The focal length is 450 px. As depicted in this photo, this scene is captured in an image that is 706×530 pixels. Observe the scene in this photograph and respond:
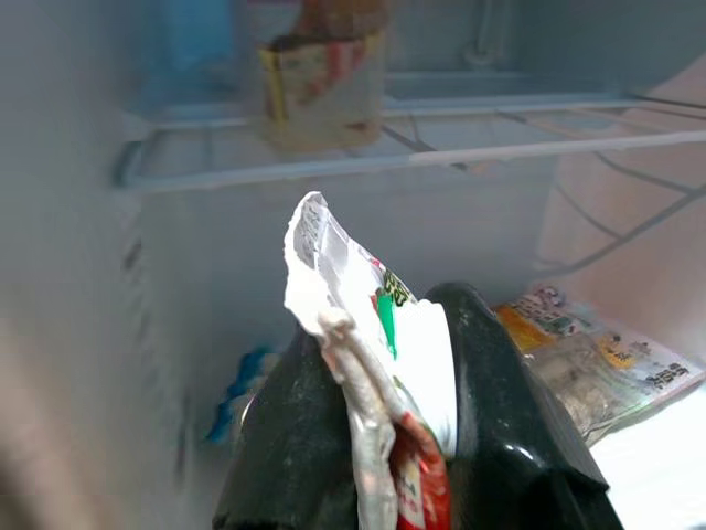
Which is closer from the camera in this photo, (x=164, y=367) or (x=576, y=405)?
(x=164, y=367)

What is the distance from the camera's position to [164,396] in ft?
0.65

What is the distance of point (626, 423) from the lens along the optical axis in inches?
11.68

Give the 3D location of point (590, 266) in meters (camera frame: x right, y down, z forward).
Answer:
(0.206, 0.000, 0.396)

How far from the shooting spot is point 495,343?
68 mm

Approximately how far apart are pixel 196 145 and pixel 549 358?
0.871 ft

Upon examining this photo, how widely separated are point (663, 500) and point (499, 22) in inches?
15.49

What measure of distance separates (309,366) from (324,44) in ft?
0.50

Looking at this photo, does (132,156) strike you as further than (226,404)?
No

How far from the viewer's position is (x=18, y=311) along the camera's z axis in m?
0.09

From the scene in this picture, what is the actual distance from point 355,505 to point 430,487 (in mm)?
11

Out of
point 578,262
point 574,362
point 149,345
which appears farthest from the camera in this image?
point 578,262

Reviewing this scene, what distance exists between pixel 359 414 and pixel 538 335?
0.31 metres

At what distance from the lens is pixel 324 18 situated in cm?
17.0

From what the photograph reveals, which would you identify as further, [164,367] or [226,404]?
[226,404]

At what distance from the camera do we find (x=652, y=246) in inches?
13.53

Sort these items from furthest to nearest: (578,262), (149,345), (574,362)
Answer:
(578,262) → (574,362) → (149,345)

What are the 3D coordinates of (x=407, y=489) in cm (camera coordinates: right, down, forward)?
(0.7, 3.1, 6.3)

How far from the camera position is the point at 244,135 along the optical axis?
0.22 m

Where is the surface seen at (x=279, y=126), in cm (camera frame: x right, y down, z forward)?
(-3.3, -6.0, 19.2)

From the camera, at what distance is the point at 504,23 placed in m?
0.41

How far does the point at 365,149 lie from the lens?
211 millimetres

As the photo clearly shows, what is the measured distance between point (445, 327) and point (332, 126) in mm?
149
